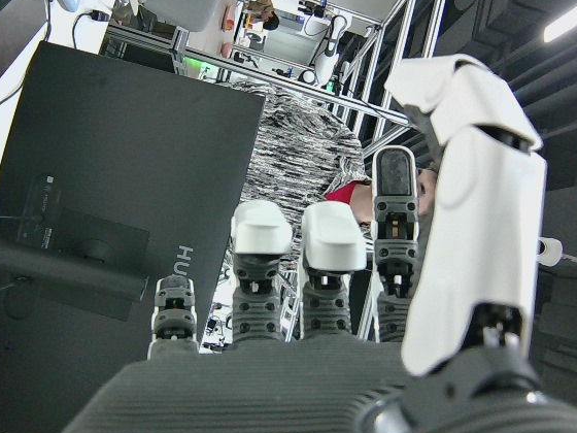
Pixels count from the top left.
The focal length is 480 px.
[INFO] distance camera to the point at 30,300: 61 cm
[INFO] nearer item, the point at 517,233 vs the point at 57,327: the point at 517,233
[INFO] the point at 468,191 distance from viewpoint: 10 cm
